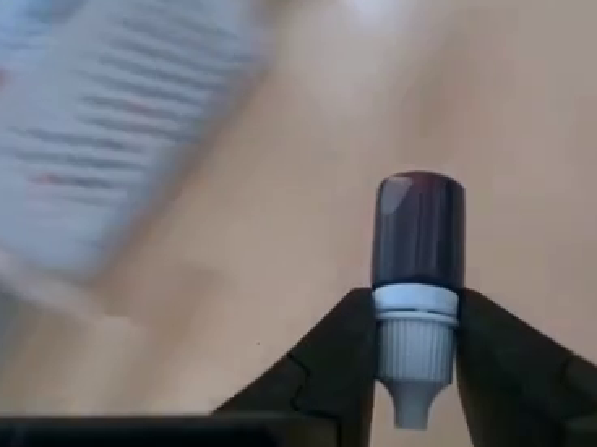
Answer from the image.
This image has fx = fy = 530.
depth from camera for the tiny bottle 0.096 m
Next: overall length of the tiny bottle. 0.047 m
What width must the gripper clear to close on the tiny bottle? 0.015 m
